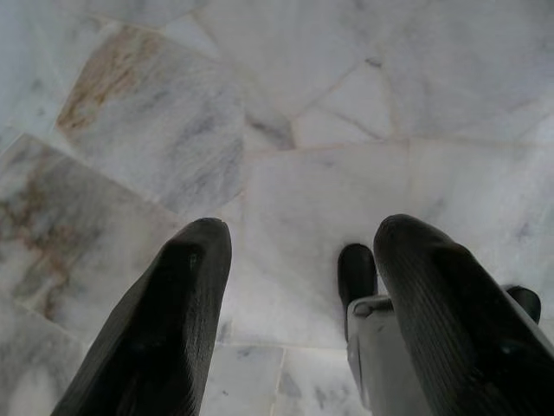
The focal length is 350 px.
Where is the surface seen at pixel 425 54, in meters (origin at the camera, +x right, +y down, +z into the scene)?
(0.291, -0.306, 0.694)

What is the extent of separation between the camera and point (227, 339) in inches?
27.24

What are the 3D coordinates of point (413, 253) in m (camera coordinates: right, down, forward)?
(0.030, 0.010, 0.079)

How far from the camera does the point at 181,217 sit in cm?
72.2

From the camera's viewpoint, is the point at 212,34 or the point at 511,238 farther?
the point at 212,34

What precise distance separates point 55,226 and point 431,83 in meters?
0.83

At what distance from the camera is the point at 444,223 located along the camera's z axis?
2.177 feet

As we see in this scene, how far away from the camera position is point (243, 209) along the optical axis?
2.319 feet

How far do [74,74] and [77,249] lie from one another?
1.276 feet

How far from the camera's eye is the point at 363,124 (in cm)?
69.3

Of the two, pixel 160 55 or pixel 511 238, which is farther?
pixel 160 55

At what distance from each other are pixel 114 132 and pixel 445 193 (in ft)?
2.26

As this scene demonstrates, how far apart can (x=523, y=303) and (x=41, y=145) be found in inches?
40.12

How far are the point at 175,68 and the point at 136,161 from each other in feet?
0.70

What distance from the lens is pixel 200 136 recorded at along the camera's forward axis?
728 mm

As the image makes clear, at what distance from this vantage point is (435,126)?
680mm

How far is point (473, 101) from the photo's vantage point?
0.68 m

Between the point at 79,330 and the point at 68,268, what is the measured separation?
13.2 cm

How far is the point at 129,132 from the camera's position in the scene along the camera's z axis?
75.0 centimetres

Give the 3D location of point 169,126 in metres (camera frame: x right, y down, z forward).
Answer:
(-0.231, -0.171, 0.739)
